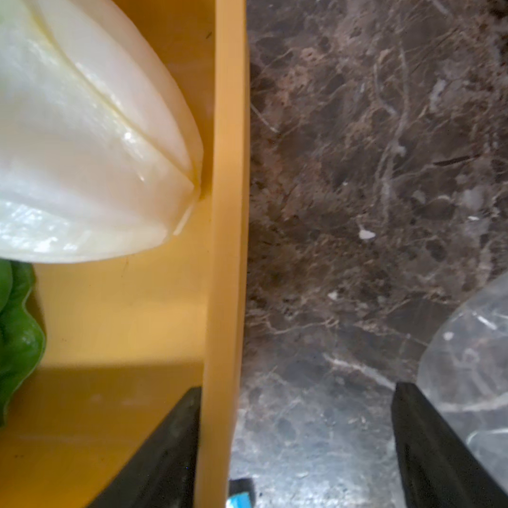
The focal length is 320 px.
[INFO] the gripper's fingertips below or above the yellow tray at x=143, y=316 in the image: below
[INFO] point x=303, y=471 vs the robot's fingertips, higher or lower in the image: lower
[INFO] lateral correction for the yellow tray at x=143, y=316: left
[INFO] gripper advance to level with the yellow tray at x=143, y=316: 0.05 meters
